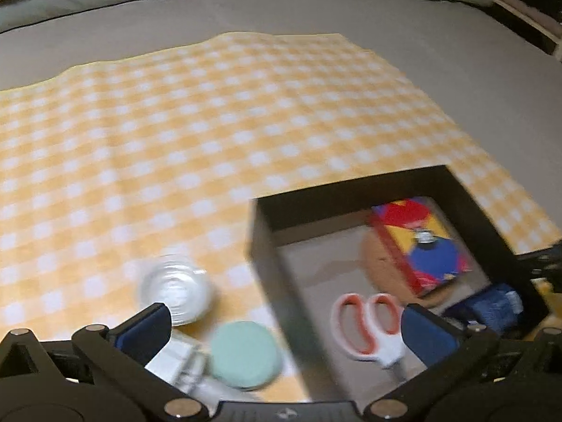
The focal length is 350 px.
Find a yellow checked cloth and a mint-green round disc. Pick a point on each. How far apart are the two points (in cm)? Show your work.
Yellow checked cloth: at (46, 188), depth: about 30.2 cm
Mint-green round disc: at (246, 355), depth: about 23.1 cm
Difference in the image plane: about 25.6 cm
Depth difference = 30.2 - 23.1 = 7.1 cm
Distance = sqrt(difference in the image plane^2 + depth difference^2) = sqrt(25.6^2 + 7.1^2) = 26.6 cm
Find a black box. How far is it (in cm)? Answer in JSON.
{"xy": [288, 218], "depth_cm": 27.8}
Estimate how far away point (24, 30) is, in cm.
52.2
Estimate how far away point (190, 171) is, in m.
0.346
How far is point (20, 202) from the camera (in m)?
0.284
